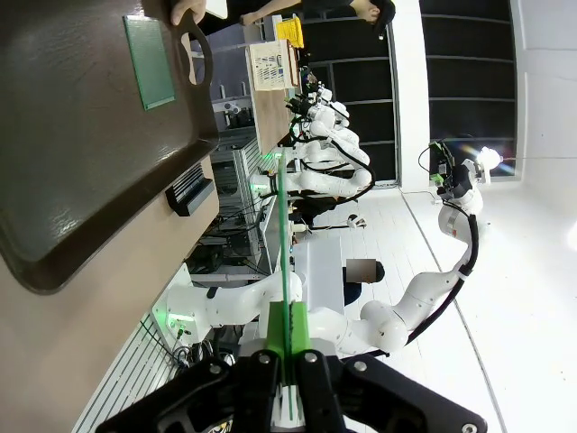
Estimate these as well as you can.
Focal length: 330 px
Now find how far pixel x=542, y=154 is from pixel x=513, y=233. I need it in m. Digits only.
1.94
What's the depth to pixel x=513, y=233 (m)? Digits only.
4.25
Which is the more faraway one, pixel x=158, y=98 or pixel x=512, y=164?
pixel x=512, y=164
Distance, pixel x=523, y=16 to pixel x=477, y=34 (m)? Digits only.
1.15
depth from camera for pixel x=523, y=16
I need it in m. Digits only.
4.18
